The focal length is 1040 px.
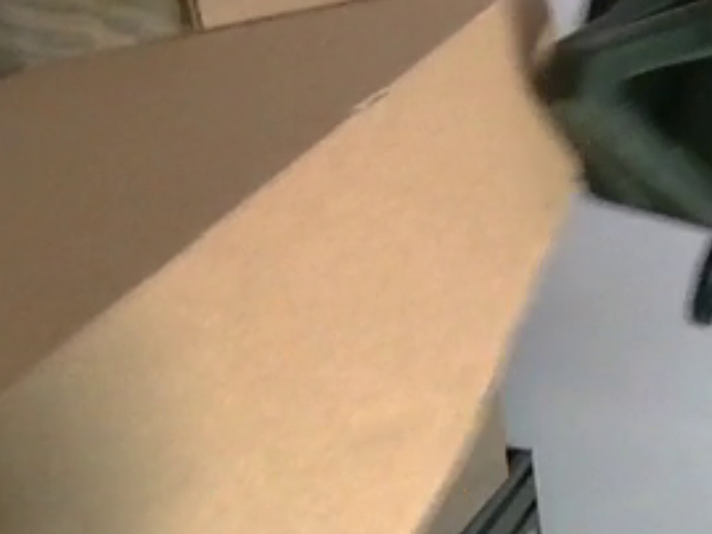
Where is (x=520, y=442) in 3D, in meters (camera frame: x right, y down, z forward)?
(0.143, 0.153, 0.912)

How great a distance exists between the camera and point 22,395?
0.093 m

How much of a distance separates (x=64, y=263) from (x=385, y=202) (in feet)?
0.204

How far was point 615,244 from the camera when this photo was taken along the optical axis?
853mm

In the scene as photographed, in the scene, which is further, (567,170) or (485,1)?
(567,170)

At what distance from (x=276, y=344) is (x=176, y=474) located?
27 millimetres

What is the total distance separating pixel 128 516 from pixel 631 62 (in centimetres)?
19.1

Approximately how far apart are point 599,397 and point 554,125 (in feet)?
2.122

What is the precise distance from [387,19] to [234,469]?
0.156 meters

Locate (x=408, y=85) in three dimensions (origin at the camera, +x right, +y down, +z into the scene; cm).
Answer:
(1.0, -3.3, 18.8)

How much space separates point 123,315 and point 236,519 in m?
0.030

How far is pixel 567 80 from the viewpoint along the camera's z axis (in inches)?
9.84

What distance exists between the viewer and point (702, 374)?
842mm

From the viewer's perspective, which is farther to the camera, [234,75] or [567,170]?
[567,170]

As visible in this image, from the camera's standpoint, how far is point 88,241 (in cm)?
13.1

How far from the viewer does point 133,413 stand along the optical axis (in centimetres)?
10.7

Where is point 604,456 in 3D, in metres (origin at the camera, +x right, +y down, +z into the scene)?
(0.211, 0.160, 0.884)

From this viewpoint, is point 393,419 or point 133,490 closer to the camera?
point 133,490

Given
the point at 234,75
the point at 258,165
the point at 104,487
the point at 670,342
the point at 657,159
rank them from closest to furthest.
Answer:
the point at 104,487 < the point at 258,165 < the point at 234,75 < the point at 657,159 < the point at 670,342

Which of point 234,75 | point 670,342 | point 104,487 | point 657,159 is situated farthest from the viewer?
point 670,342

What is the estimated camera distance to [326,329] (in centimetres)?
14.7

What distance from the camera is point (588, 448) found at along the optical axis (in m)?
0.888

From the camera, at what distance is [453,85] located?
0.688 feet
